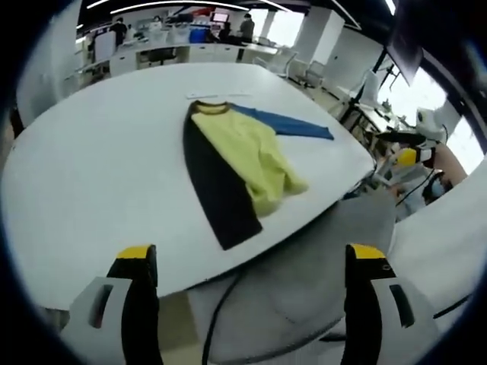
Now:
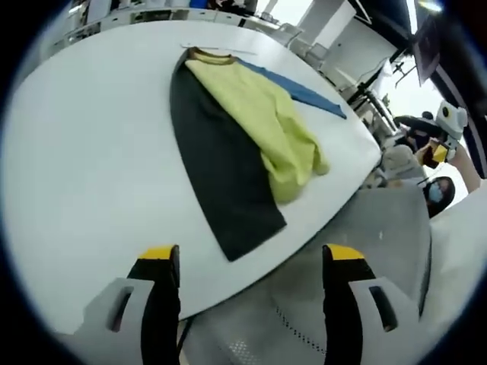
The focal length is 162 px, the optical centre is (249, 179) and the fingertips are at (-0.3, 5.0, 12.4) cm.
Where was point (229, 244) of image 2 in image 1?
[223, 240]
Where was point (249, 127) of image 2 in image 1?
[235, 166]
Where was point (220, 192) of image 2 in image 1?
[218, 208]
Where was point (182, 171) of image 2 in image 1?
[194, 196]
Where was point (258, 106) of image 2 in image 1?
[244, 148]
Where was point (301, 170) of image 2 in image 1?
[273, 193]
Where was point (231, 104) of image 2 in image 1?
[223, 149]
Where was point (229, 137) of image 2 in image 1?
[223, 172]
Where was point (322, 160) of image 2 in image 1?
[295, 182]
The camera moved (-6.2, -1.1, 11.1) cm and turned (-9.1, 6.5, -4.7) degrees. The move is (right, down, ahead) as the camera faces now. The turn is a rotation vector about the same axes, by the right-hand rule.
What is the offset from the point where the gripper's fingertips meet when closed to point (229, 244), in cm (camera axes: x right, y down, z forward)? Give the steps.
Same point in image 1: (223, 240)
Lens distortion: too large to triangulate
Depth: about 16.4 cm
Right of the camera: about -2.2 cm
Down from the camera: about 7.0 cm
From the fingertips = (right, down, depth) - fingertips = (-2.2, 7.0, 16.4) - (-0.3, 5.0, 12.4) = (-1.9, 2.0, 4.0) cm
Between the fingers? no
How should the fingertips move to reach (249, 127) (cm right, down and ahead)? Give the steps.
Same point in image 1: (235, 166)
Lens distortion: small
Without the rotation = (235, 166) rotated by (9.1, -6.5, 4.7) degrees = (218, 137)
Disparity in x = 218 - 249 = -31 px
Pixels from centre = 218 - 249 = -31 px
Depth = (focal length * move right - pixels from centre * move ahead) / disparity = (162 * (-6.2) - (-31) * 11.1) / (-31) = (-1004.4 - (-344.1)) / (-31) = -660.3 / (-31) = 21.3 cm
Right of the camera: about -0.1 cm
Down from the camera: about -7.0 cm
From the fingertips = (right, down, depth) - fingertips = (-0.1, -7.0, 21.3) - (-0.3, 5.0, 12.4) = (0.2, -12.0, 8.9) cm
Between the fingers? no
